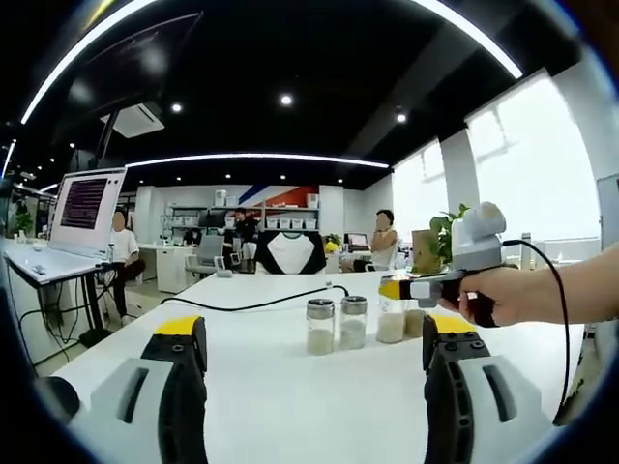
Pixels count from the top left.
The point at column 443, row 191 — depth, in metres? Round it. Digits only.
2.7
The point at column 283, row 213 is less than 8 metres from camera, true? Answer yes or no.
yes
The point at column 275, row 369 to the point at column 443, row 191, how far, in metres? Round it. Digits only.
3.3
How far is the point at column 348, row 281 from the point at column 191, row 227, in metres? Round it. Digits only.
4.9
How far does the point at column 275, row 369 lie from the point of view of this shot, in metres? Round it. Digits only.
0.2
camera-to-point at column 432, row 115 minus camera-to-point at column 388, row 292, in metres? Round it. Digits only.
2.0
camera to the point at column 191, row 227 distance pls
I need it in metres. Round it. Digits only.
4.5
